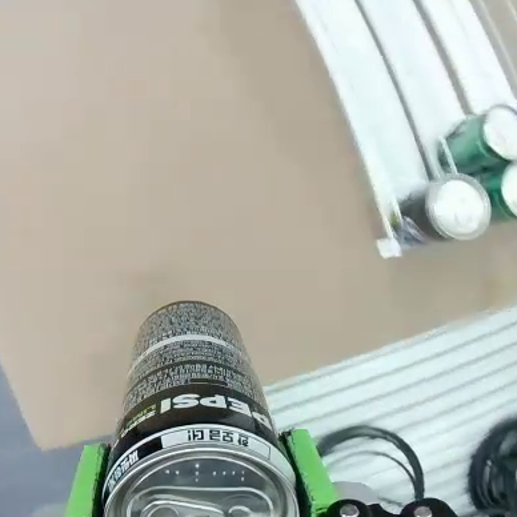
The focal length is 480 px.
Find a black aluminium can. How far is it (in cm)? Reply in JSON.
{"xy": [199, 488], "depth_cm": 12.3}
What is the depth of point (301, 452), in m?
0.141
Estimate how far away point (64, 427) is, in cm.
57.3
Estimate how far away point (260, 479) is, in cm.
12.2
